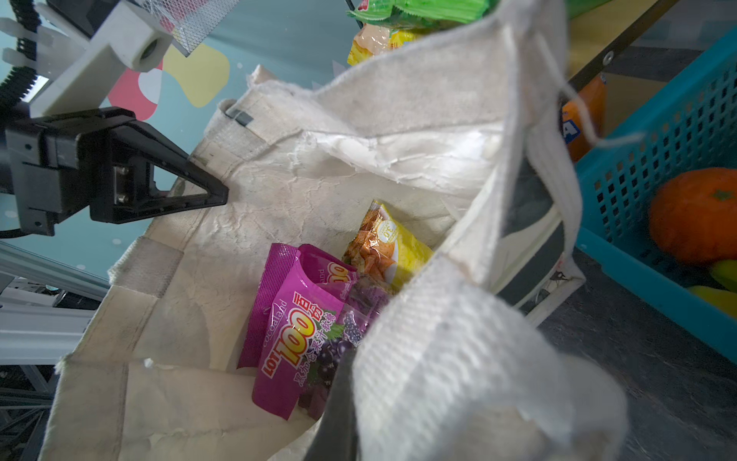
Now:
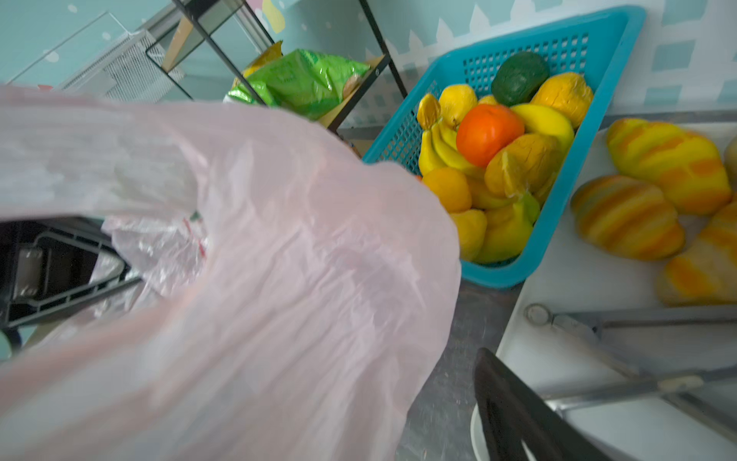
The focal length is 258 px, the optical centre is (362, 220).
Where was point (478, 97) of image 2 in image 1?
out of view
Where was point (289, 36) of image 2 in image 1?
out of view
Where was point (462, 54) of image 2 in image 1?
out of view
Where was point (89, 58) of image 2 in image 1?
out of view
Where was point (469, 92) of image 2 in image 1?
out of view
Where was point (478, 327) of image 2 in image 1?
out of view
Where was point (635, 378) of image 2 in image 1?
out of view
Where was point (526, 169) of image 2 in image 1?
out of view
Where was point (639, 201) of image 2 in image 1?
out of view
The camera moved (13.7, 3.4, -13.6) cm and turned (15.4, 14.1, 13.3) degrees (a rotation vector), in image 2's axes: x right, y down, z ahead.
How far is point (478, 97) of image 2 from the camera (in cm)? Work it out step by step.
In image 1: out of view, so can't triangulate
Estimated depth ≈ 45.7 cm
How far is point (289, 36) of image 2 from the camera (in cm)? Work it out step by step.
In image 1: out of view, so can't triangulate
Estimated depth ≈ 65.8 cm
